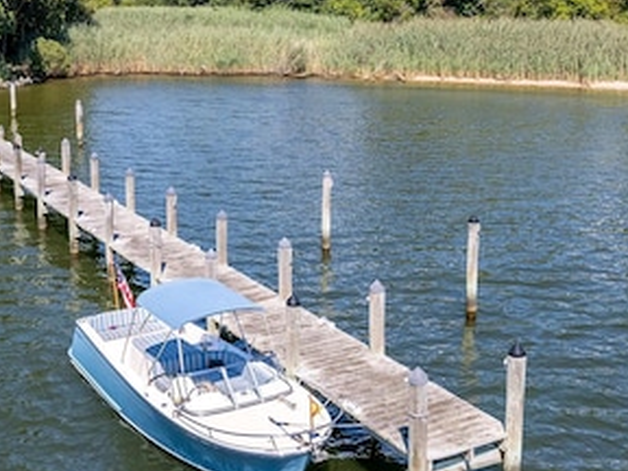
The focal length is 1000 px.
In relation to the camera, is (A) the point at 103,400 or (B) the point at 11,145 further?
(B) the point at 11,145

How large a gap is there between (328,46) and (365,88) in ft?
28.4

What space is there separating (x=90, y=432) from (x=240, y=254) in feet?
32.0

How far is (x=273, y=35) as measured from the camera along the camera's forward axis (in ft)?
234

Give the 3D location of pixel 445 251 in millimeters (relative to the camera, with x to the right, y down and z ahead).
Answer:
(3353, 393, 26168)

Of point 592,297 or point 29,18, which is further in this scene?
point 29,18

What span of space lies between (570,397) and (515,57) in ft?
159

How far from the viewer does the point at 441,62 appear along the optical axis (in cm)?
6581

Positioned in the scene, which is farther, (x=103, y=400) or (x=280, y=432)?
(x=103, y=400)

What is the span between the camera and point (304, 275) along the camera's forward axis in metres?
24.4

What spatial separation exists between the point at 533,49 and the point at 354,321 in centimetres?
4616

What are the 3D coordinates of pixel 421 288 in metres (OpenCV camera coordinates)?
(2.44, 1.20, 23.34)

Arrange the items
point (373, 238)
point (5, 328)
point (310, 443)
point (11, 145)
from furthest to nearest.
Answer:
1. point (11, 145)
2. point (373, 238)
3. point (5, 328)
4. point (310, 443)

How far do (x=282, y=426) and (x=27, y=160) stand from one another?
20433 millimetres

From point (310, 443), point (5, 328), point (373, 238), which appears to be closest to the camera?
point (310, 443)

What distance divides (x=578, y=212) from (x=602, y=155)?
9.57 meters

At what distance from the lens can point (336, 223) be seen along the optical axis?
2893 centimetres

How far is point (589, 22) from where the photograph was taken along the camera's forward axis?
66433 millimetres

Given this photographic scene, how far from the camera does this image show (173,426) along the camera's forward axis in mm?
14857

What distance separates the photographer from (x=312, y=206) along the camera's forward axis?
30845 mm

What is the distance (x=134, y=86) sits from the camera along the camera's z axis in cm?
6325

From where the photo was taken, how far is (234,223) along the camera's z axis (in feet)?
93.5

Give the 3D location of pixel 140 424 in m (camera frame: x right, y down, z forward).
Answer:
(-2.75, 2.97, 15.97)
